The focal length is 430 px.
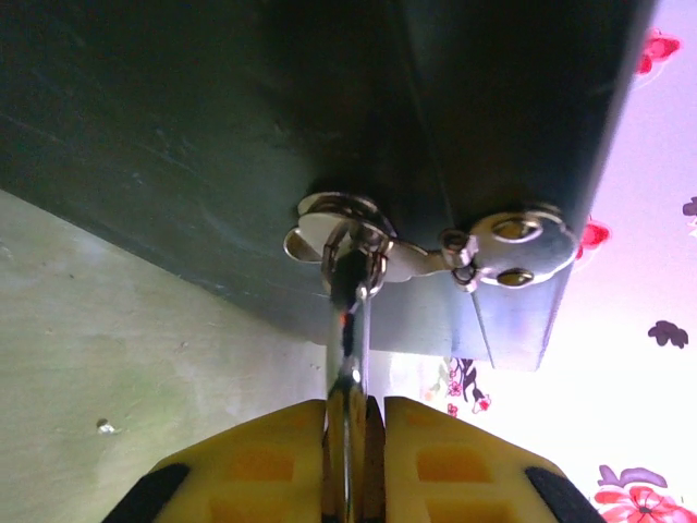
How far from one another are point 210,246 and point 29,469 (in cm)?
5.2

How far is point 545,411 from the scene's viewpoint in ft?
1.876

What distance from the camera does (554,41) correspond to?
0.039 metres

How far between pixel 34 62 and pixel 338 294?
0.049 metres

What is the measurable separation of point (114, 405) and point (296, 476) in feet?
0.177

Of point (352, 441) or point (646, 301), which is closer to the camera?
point (352, 441)

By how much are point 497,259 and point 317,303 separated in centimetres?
6.3

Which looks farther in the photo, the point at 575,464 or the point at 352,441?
the point at 575,464

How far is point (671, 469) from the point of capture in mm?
515

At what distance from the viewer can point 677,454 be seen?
1.691ft

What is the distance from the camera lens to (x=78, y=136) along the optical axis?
0.061m

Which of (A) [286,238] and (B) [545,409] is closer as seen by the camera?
(A) [286,238]

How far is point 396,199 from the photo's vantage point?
0.066 m

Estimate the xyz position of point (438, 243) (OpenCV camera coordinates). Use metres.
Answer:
(0.016, -0.003, 0.077)

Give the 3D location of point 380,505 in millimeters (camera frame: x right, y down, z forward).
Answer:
(5, 37, 64)

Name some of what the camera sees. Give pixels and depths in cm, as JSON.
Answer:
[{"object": "hasp", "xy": [512, 245], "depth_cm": 7.0}, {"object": "padlock", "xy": [349, 327], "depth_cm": 7.0}]

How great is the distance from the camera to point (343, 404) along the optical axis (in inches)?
2.64

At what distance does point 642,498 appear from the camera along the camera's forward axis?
0.521 metres
